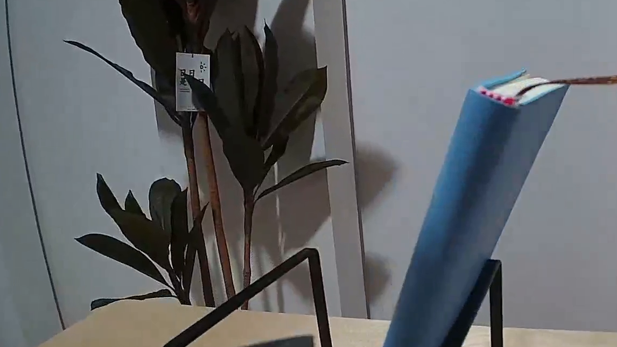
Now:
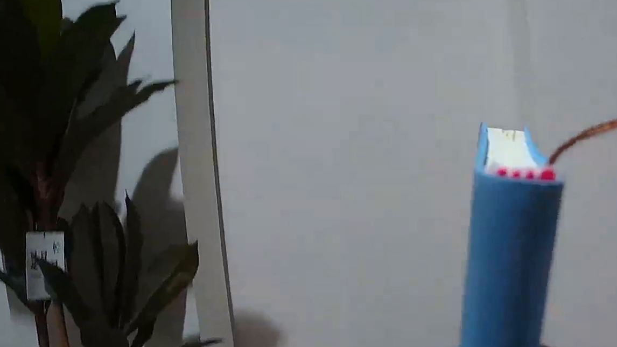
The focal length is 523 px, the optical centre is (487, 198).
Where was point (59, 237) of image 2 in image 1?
[205, 58]
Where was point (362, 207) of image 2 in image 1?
[475, 54]
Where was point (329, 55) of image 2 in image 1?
out of view
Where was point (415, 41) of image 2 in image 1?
out of view
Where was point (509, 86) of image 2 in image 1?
out of view
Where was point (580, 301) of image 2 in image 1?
out of view
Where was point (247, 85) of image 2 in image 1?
out of view
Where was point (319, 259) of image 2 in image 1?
[434, 101]
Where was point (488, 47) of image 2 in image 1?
out of view
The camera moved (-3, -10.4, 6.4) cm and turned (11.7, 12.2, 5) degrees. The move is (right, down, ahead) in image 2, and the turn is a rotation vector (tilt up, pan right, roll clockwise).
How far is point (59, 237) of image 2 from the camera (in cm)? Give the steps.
Same point in image 1: (205, 58)
Lens distortion: too large to triangulate
Depth by eye ~ 91.6 cm
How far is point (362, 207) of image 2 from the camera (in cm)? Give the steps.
Same point in image 1: (475, 54)
Lens distortion: small
Without the rotation = (475, 54) rotated by (-11.7, -12.2, -5) degrees = (355, 168)
Disparity in y = 168 - 207 = -39 px
Pixels from centre = 168 - 198 = -30 px
Depth = (focal length * move down - pixels from centre * move ahead) / disparity = (523 * (-10.4) - (-30) * 6.4) / (-39) = (-5439.2 - (-192)) / (-39) = -5247.2 / (-39) = 134.5 cm
